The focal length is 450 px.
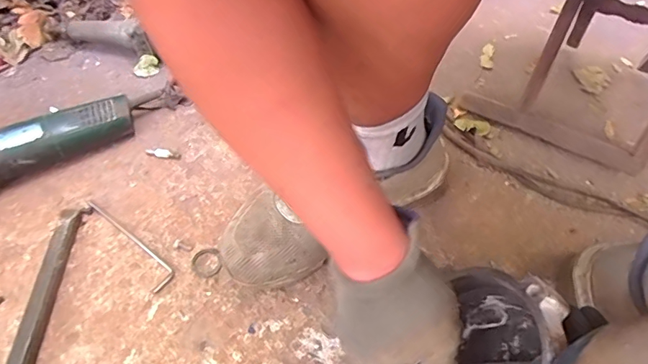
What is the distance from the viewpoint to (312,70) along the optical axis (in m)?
0.268

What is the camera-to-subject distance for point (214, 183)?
0.615 meters

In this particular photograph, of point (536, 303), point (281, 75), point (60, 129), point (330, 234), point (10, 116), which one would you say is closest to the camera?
point (281, 75)

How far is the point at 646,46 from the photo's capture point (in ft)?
2.635

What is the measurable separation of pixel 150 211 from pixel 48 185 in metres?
0.157

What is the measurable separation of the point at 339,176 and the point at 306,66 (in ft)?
0.228

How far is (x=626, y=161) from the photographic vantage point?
633 millimetres

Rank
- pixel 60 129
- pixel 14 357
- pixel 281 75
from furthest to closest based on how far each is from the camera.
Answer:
pixel 60 129
pixel 14 357
pixel 281 75

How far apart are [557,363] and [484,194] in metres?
0.332

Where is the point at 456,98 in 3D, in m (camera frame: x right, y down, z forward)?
(0.201, -0.127, 0.692)

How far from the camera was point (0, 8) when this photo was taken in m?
0.885

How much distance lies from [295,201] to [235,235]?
245 millimetres

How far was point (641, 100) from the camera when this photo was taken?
0.729 metres

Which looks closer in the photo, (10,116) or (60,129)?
(60,129)

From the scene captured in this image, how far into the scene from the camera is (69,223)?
55.9 cm

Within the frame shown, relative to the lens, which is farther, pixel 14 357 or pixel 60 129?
pixel 60 129

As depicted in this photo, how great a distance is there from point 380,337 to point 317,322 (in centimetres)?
20.6

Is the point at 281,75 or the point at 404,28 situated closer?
the point at 281,75

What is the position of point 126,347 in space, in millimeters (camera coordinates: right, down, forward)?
(-212, 178, 488)

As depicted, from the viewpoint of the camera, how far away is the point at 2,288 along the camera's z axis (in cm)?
52.6

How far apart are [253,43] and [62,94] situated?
2.093ft

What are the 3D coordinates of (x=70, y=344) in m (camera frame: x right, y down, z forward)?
(-0.274, 0.175, 0.491)

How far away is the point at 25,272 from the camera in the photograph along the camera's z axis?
1.773 ft
